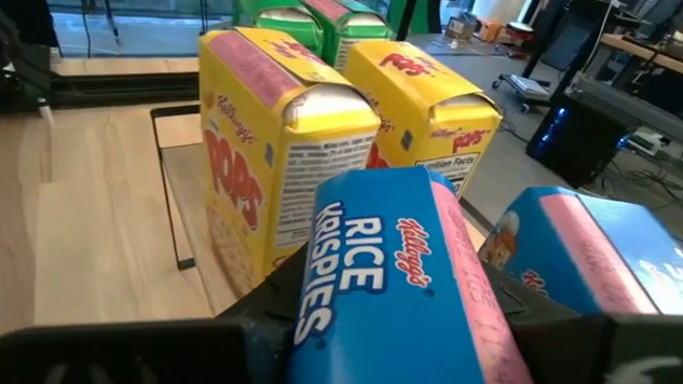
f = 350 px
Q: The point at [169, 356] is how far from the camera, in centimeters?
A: About 3.6 centimeters
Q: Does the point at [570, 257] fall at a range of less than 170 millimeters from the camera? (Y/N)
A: Y
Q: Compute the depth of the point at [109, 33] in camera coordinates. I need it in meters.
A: About 2.676 meters
